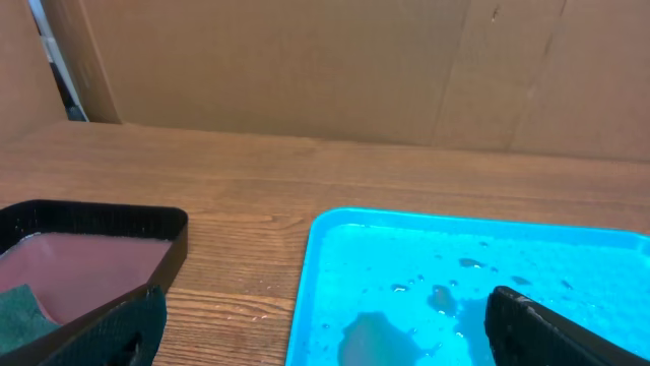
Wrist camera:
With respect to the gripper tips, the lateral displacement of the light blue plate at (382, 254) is 5.9 centimeters right.
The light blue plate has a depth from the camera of 34.8 centimeters.
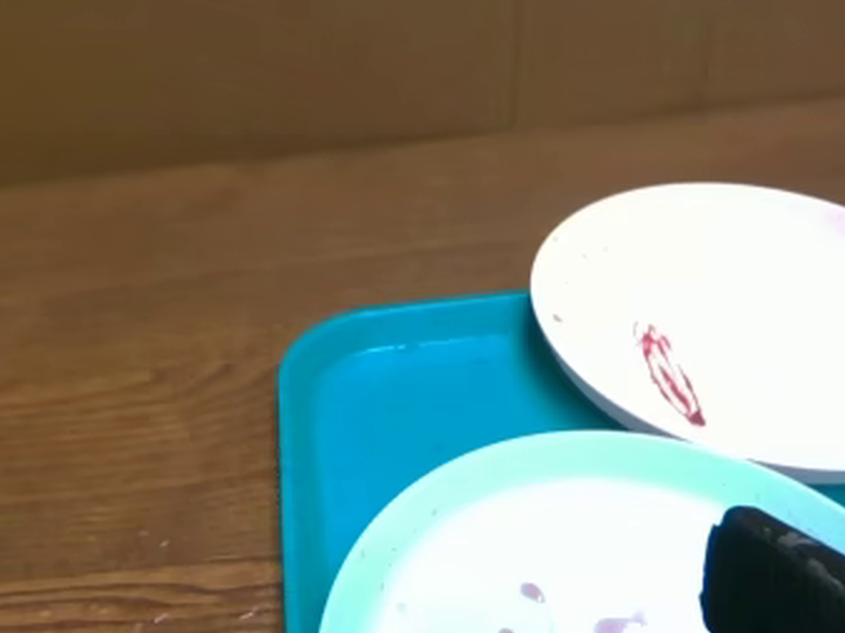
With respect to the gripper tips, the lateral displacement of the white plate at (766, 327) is 20.6 centimeters right.
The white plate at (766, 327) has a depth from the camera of 36.5 centimeters.
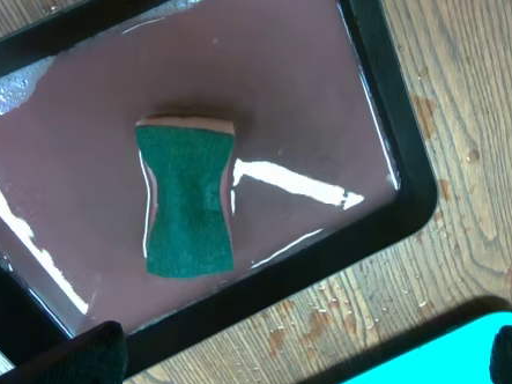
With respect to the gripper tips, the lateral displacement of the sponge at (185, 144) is 6.6 centimeters left.
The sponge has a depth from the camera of 20.0 centimeters.
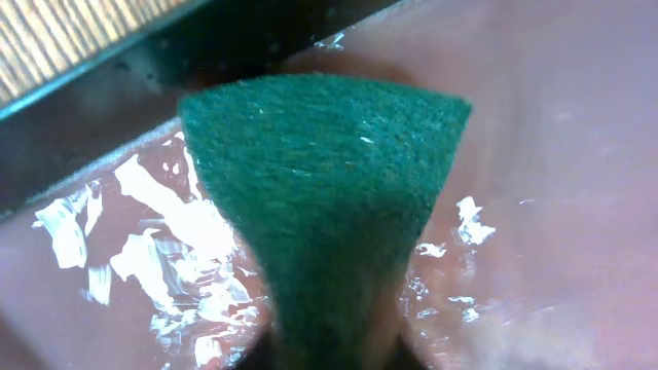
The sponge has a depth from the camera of 6.7 centimeters.
